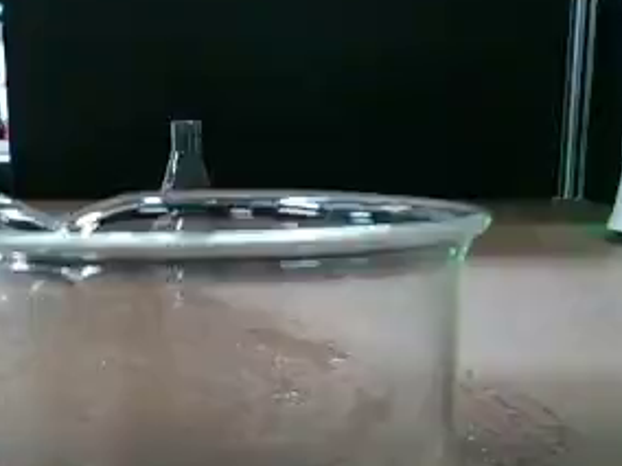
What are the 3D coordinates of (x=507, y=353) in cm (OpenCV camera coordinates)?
(11.8, 7.3, 52.1)

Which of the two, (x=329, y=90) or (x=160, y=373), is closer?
(x=160, y=373)

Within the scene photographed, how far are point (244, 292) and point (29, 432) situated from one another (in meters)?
0.034

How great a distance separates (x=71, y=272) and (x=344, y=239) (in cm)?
3.6

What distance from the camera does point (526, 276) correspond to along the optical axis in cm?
79.7

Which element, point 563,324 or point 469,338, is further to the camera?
point 563,324

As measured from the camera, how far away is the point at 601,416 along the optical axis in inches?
16.06

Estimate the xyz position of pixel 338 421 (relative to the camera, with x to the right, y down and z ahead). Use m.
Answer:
(0.004, 0.026, 0.116)

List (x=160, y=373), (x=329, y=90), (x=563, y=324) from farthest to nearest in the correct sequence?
1. (x=329, y=90)
2. (x=563, y=324)
3. (x=160, y=373)

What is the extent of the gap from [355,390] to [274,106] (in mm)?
1609

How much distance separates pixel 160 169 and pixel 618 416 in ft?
4.488

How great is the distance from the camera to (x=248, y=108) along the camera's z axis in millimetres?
1695

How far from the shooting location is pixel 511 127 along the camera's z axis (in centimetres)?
177.1

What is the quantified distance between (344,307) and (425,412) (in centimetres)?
2.2

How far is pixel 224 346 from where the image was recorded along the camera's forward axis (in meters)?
0.109

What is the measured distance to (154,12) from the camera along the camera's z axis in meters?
1.650

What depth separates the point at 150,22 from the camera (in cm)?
165.1

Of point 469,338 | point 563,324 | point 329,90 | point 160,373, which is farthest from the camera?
point 329,90

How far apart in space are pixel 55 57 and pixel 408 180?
2.418ft

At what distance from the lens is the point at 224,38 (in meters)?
1.672

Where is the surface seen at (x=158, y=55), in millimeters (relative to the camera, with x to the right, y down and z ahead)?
(-298, -343, 1660)

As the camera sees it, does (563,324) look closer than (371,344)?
No

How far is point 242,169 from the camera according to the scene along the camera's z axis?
5.599 ft
